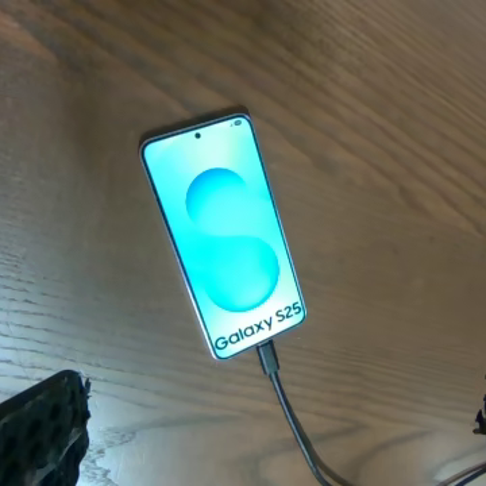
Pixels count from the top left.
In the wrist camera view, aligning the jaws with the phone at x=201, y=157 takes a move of 5 centimetres to the left and 0 centimetres up.
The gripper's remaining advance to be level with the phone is 18 centimetres.
